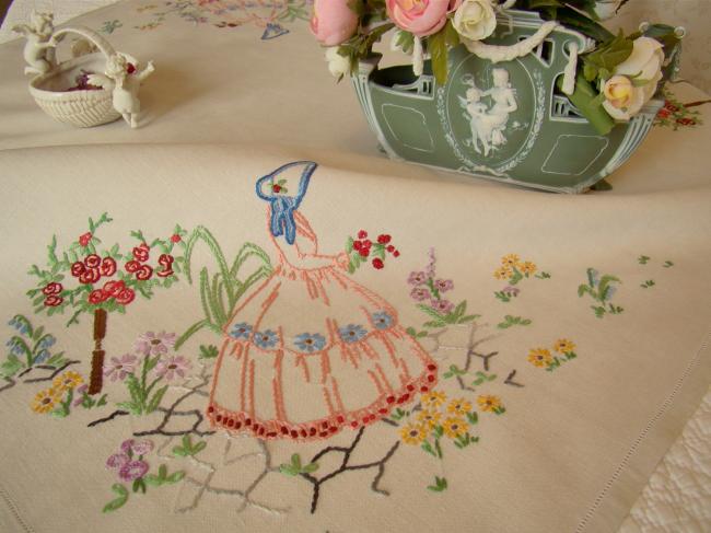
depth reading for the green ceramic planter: 55.1 cm
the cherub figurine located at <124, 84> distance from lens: 64.1 cm
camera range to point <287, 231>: 55.0 cm
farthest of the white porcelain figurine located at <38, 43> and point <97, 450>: the white porcelain figurine located at <38, 43>
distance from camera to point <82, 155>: 56.8 cm
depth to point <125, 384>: 48.8 cm
